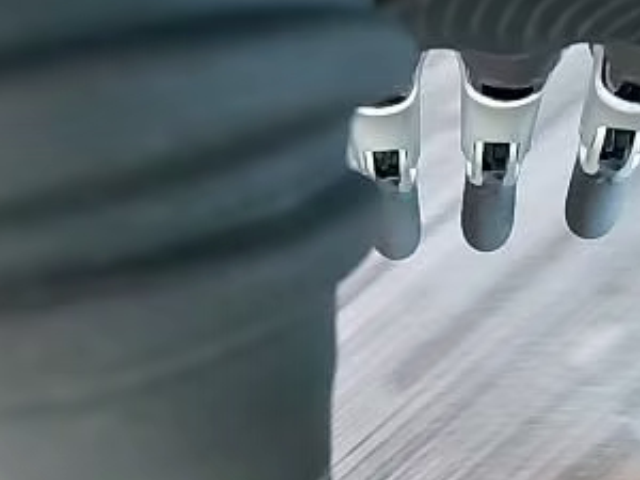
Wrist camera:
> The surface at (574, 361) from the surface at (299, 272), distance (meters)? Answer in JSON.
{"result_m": 0.560}
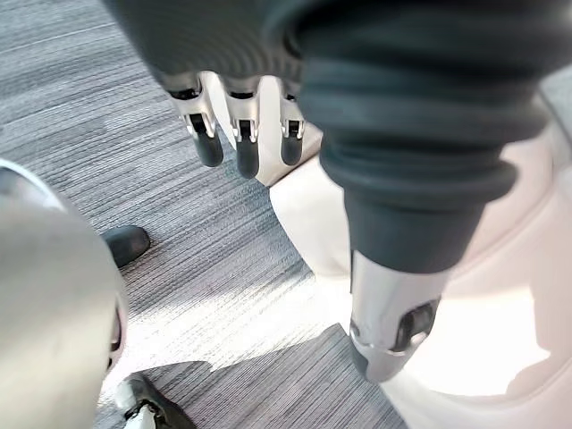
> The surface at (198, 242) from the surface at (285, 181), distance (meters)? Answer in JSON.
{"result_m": 0.247}
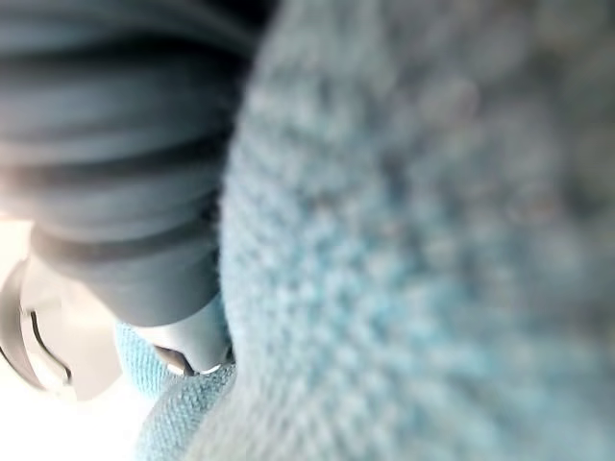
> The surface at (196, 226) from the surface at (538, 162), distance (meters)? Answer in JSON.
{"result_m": 0.059}
